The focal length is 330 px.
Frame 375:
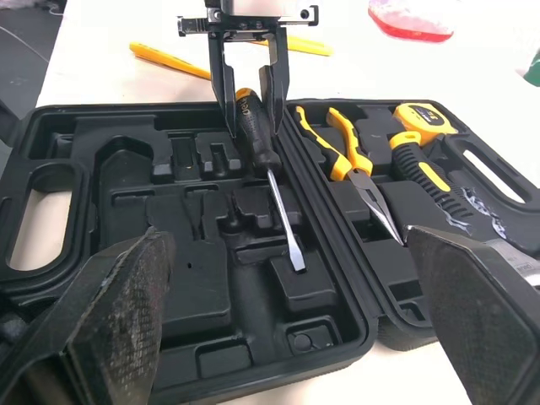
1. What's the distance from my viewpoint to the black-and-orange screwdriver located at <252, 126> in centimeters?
25.8 centimetres.
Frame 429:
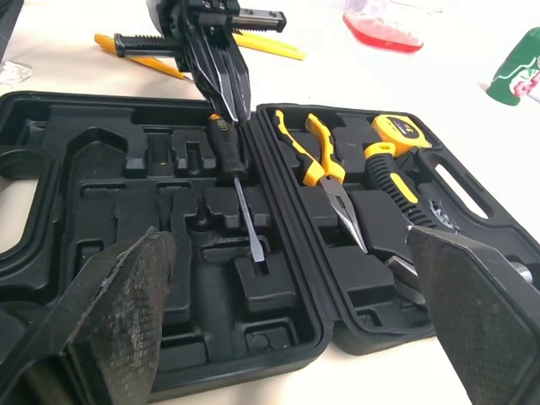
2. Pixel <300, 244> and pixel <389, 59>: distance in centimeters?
52.1 centimetres.
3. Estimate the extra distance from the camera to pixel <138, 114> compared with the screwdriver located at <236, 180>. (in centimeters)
3.8 centimetres.
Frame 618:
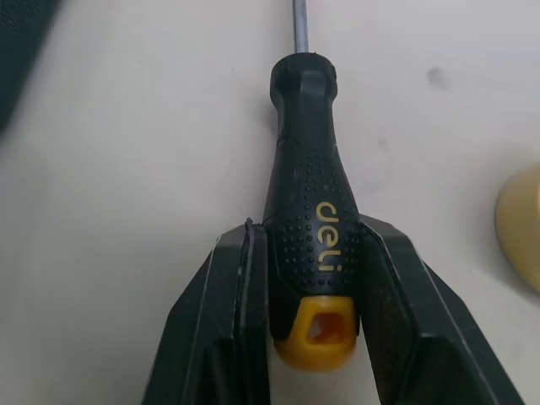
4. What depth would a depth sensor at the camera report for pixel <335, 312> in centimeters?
7.5 centimetres.
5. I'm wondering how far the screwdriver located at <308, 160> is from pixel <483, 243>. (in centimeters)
6.5 centimetres.
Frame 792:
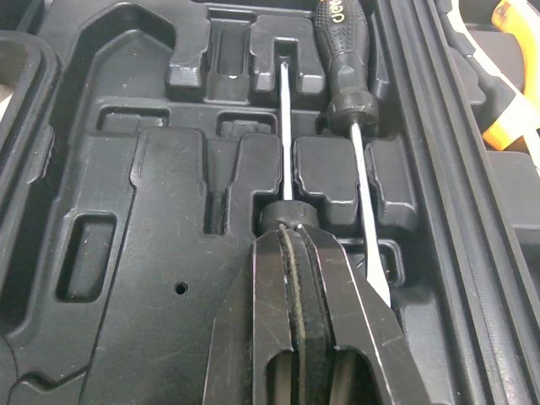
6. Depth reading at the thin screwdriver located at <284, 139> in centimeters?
12.8 centimetres.
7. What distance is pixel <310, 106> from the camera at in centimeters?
14.7 centimetres.
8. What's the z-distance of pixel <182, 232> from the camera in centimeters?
10.7 centimetres.
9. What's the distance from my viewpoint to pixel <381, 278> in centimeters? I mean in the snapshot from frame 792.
10.4 centimetres.
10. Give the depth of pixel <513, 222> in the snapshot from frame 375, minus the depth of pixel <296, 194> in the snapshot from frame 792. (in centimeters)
12.4 centimetres.
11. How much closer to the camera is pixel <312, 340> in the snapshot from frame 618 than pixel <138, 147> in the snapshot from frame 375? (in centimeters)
18.4 centimetres.
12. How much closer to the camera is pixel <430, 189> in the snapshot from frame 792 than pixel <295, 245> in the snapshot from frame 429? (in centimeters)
9.0 centimetres.
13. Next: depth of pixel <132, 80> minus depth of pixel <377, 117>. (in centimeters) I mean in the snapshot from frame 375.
4.9 centimetres.
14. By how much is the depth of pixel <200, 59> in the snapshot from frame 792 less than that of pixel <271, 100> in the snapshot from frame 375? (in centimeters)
11.1 centimetres.
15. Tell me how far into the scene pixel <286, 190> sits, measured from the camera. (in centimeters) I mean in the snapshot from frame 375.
23.8 centimetres.
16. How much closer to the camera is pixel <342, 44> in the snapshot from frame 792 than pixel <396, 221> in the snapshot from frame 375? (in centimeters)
8.0 centimetres.
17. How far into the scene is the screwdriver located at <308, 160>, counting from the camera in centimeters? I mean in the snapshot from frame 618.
8.8 centimetres.
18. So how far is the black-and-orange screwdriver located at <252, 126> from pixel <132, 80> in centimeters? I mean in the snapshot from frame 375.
19.4 centimetres.
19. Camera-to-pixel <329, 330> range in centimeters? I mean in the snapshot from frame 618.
7.7 centimetres.
